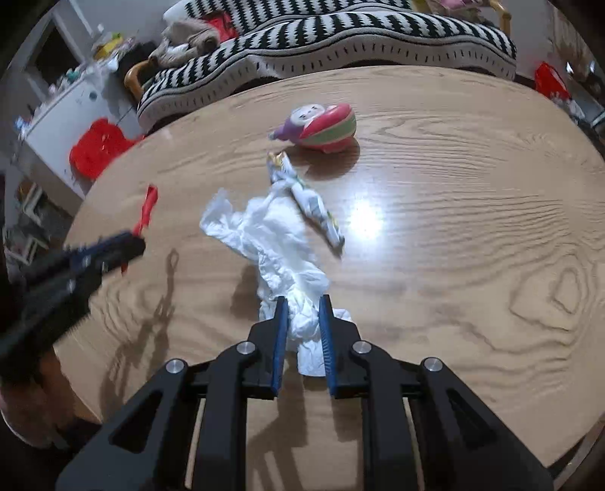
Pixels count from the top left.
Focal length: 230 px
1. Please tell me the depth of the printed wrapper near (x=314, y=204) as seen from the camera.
17.6 cm
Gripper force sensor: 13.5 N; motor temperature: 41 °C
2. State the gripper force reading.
13.5 N
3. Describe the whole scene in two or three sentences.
A round wooden table holds a crumpled white tissue, a twisted printed wrapper and a colourful rounded object, with a black gripper reaching in from the bottom. Another dark gripper-like device on the left is near something thin and red. Behind the table are a patterned sofa, a white cabinet with things on top and some red bags or cloths.
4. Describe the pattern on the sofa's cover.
Black and white zigzag stripes
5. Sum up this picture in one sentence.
A gripper with blue-edged fingers reaches toward a crumpled white tissue on a wooden table, with a few other small items nearby.
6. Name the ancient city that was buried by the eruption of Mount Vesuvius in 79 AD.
Pompeii was buried by the eruption of Mount Vesuvius in 79 AD.
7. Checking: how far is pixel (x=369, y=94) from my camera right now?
25.1 cm
